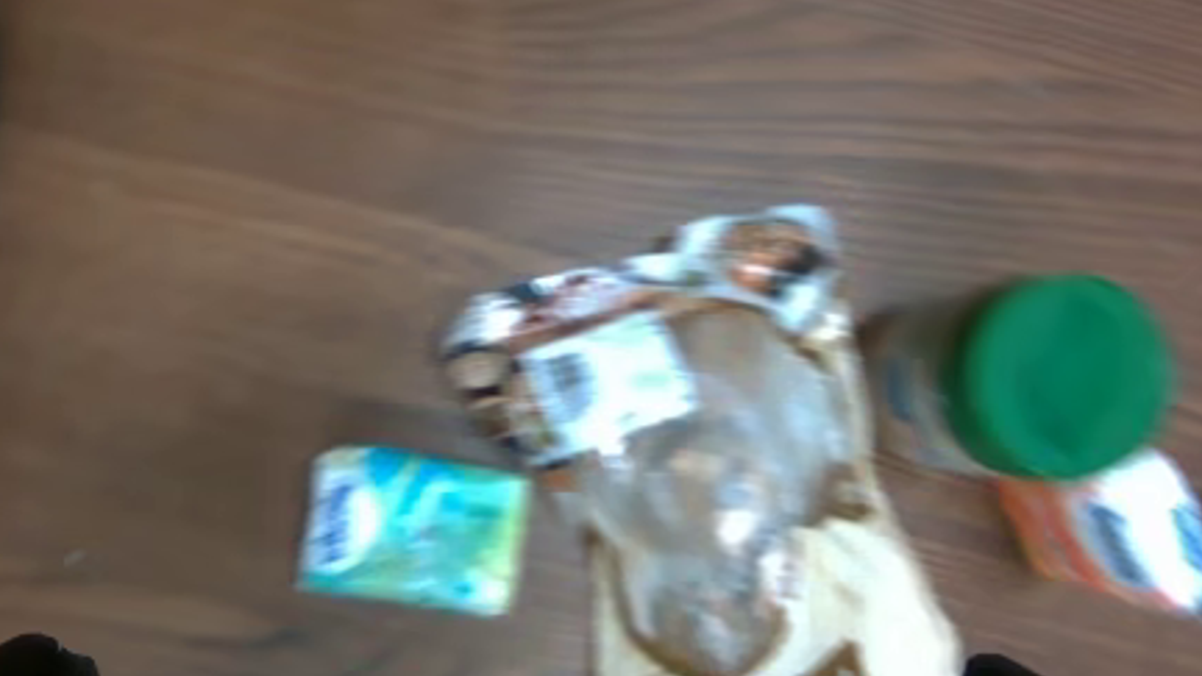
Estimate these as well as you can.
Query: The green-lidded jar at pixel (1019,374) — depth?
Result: 279 mm
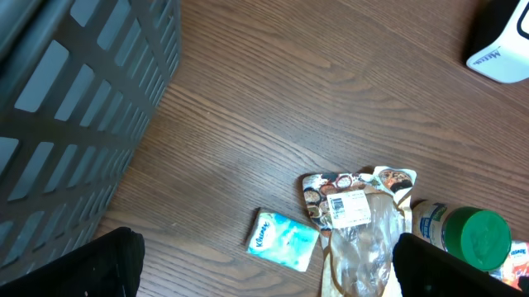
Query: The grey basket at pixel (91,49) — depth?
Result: 125 mm
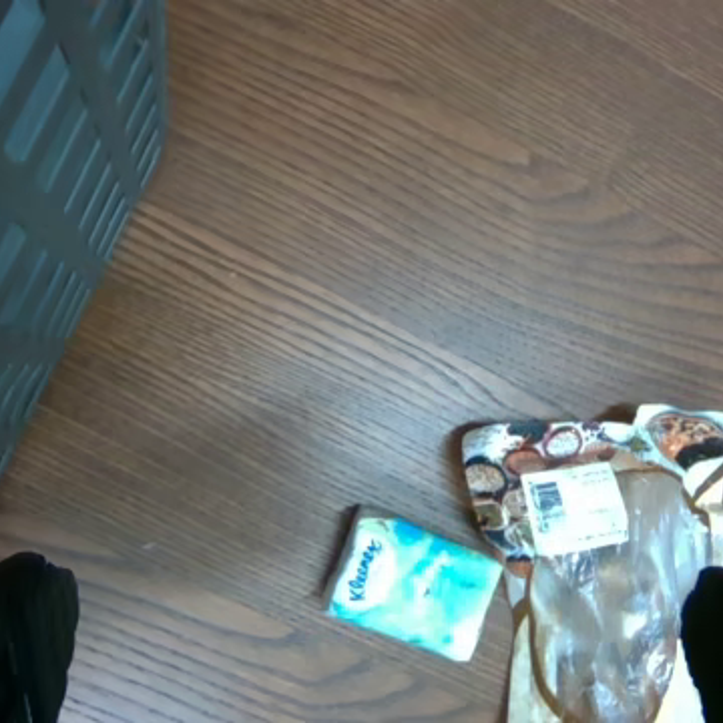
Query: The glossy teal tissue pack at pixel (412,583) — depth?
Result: 309 mm
